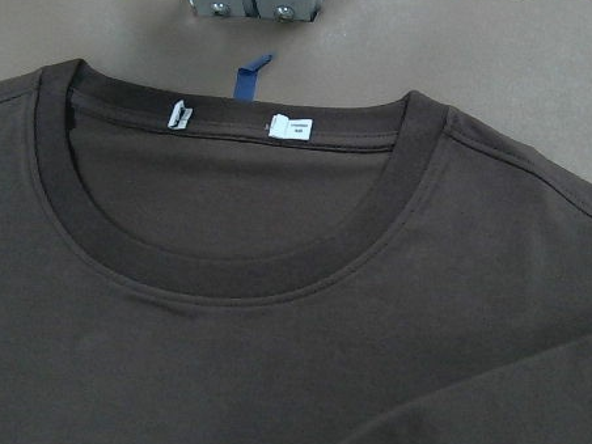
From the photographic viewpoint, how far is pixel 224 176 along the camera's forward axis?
28.1 centimetres

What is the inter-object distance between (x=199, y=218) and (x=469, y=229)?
4.68 inches

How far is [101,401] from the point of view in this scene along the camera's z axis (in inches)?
9.67

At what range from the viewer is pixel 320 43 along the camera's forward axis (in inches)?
11.94

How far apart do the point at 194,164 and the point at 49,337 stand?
9.9 centimetres

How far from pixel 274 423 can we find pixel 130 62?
0.192m

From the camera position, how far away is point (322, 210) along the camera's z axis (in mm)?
270

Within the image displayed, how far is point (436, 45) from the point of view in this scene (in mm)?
299

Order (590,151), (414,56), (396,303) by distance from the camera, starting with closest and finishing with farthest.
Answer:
(396,303)
(590,151)
(414,56)

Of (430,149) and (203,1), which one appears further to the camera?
(203,1)

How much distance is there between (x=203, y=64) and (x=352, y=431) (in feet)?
0.615

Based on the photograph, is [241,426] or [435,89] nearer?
[241,426]

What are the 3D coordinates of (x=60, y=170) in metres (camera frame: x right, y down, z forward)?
(-0.113, -0.025, 0.288)

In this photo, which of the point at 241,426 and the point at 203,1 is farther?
the point at 203,1

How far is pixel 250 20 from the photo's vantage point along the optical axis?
12.28 inches

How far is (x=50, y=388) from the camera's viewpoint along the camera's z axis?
249 millimetres

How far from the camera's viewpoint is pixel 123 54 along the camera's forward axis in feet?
1.020

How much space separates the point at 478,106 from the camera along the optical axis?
28.5cm

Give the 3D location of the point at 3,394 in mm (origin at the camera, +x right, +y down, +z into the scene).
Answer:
(-121, 72, 249)

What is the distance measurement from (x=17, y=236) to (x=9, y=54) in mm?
107

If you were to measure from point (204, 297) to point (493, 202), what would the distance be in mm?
132

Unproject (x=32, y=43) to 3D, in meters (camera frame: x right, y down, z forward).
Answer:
(-0.141, -0.095, 0.318)

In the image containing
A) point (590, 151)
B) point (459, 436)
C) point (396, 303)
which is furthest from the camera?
point (590, 151)
